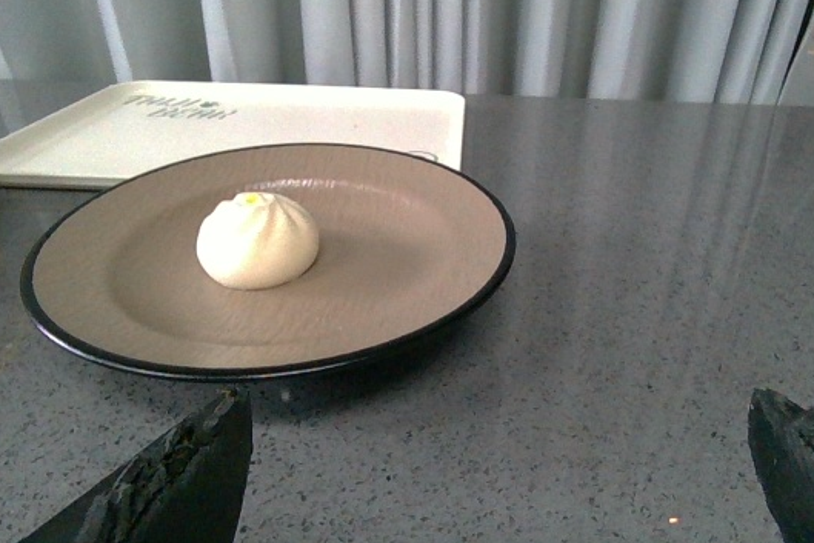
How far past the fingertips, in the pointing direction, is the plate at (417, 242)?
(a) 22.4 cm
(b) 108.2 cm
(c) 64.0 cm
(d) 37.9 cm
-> (a) 22.4 cm
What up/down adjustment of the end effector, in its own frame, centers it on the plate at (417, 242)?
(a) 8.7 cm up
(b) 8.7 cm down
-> (b) 8.7 cm down
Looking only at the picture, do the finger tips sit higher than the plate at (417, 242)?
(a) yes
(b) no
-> (b) no
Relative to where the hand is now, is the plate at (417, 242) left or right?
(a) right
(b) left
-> (b) left
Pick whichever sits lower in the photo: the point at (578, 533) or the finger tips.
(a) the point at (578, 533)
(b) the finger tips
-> (a) the point at (578, 533)
